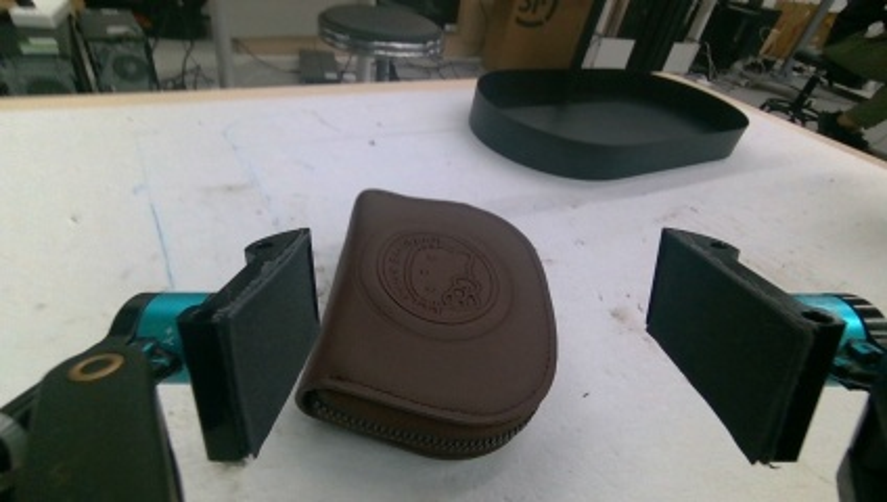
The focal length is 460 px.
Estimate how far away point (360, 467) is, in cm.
14.9
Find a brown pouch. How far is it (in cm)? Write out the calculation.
Location: (440, 323)
Opposite edges: (331, 295), (555, 363)
Size in the image = sqrt((555 - 331)**2 + (363 - 295)**2) = 234 px
Physical size ~ 8.3 cm
Depth = focal length * physical size / size in the image = 460 * 8.3 / 234 = 16.3 cm
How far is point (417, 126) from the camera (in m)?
0.368
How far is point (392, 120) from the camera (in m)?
0.370
